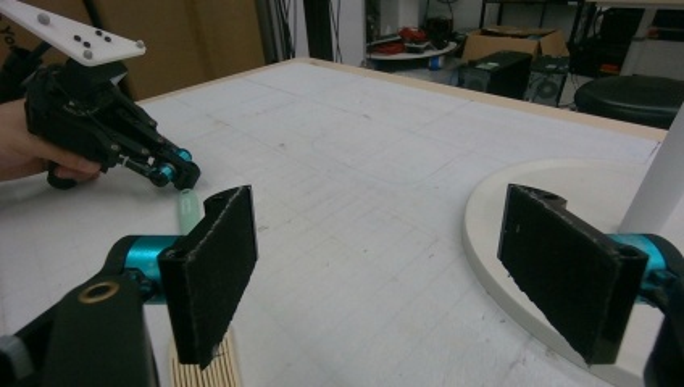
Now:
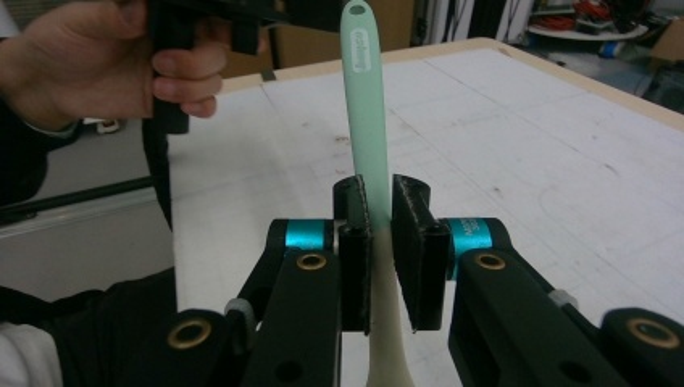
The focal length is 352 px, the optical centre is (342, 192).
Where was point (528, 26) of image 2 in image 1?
[369, 54]
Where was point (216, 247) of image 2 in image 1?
[34, 233]
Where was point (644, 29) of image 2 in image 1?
[454, 44]
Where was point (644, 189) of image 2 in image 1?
[384, 123]
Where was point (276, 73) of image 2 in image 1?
hidden
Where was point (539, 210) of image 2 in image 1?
[310, 149]
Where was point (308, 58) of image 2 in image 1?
hidden
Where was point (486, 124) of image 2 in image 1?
[283, 109]
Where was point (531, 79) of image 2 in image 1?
[325, 76]
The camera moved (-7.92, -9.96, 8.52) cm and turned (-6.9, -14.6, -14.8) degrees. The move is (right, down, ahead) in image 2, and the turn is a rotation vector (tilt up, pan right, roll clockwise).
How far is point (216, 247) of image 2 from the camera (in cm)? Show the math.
Same point in image 1: (34, 233)
Lens distortion: small
Corrected for the turn = (34, 233) rotated by (6.9, 14.6, 14.8) degrees = (169, 130)
Disparity in y = 130 - 247 = -117 px
Pixels from centre = 130 - 192 = -62 px
Depth = (focal length * move down - pixels from centre * move ahead) / disparity = (352 * (-9.96) - (-62) * 8.52) / (-117) = (-3505.92 - (-528.24)) / (-117) = -2977.68 / (-117) = 25.5 cm
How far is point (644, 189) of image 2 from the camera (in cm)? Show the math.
Same point in image 1: (384, 123)
Lens distortion: small
Corrected for the turn = (384, 123) rotated by (6.9, 14.6, 14.8) degrees = (506, 98)
Disparity in x = 506 - 644 = -138 px
Pixels from centre = 506 - 342 = 164 px
Depth = (focal length * move right - pixels from centre * move ahead) / disparity = (352 * (-7.92) - 164 * 8.52) / (-138) = (-2787.84 - 1397.28) / (-138) = -4185.12 / (-138) = 30.3 cm
